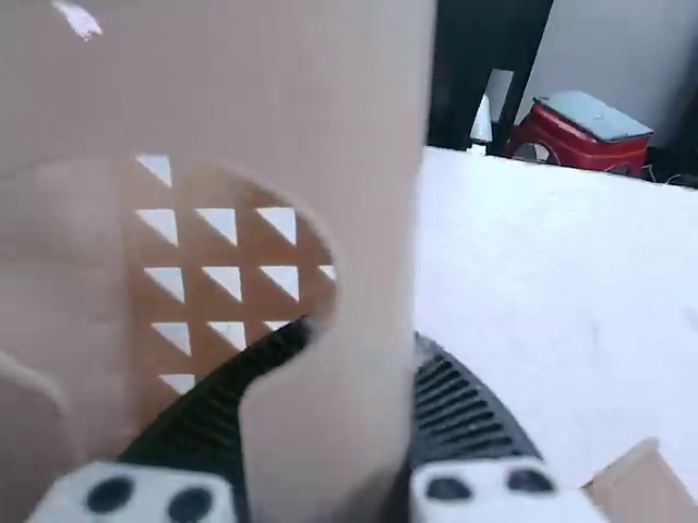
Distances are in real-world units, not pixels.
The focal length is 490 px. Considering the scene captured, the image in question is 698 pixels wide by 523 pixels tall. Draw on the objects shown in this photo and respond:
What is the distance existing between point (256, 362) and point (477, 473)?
0.161 ft

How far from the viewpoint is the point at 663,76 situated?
1525 millimetres

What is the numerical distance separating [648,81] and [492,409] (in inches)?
70.36

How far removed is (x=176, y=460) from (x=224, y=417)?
0.039 ft

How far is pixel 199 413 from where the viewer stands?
9.1 cm

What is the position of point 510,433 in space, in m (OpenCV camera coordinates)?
(0.029, 0.031, 0.087)

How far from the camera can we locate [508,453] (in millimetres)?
83

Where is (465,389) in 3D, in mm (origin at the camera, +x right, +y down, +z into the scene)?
(24, 26, 97)

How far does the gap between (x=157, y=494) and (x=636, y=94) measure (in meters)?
1.819

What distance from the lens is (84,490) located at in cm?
7.2

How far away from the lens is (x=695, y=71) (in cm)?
153.1

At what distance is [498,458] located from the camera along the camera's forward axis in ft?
0.268

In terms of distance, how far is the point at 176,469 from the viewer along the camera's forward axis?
7.8 cm

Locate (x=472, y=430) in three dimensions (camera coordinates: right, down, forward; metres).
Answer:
(0.023, 0.031, 0.088)

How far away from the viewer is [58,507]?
0.069 m

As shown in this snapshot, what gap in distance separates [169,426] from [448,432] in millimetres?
49

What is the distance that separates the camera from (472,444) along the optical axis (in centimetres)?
8.5

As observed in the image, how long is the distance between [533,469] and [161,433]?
0.062 meters
